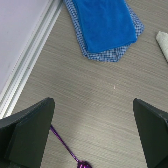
With respect to the gripper tips, the lateral displacement of the blue checked cloth seen at (106, 54) is 3.7 centimeters right.
